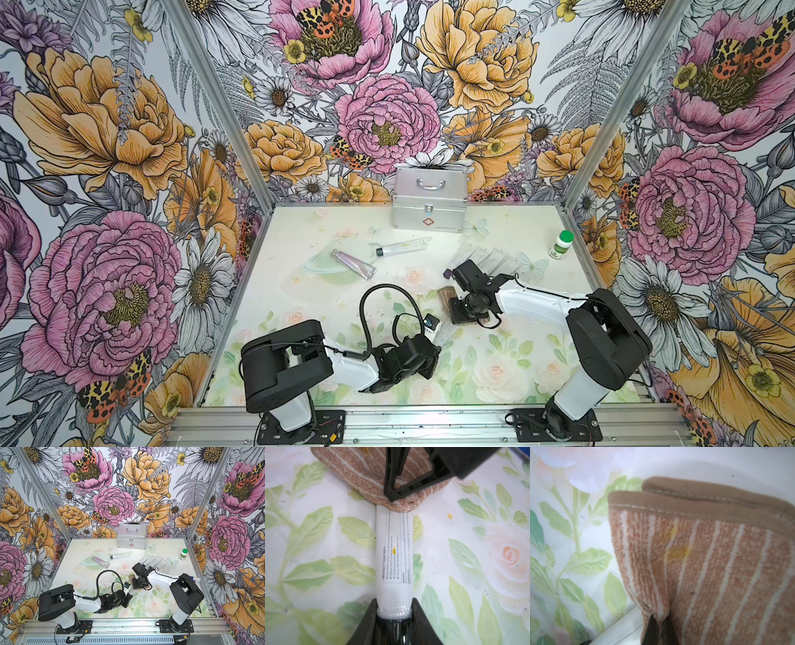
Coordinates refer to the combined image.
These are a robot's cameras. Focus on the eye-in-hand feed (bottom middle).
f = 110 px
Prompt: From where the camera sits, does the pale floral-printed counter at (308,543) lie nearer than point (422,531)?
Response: yes

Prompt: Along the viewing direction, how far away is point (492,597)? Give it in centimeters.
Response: 12.4 centimeters

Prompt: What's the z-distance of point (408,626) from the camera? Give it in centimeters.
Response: 7.7 centimeters

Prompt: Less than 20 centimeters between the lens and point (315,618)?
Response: yes

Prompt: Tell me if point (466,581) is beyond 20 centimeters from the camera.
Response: no

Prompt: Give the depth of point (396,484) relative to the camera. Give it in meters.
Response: 0.130 meters

